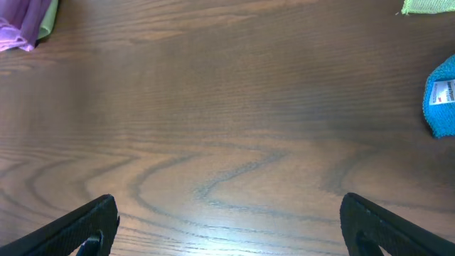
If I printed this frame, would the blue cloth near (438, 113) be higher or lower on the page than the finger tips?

Higher

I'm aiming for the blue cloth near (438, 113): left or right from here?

Right

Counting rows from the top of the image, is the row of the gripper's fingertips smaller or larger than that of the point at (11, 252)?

Smaller

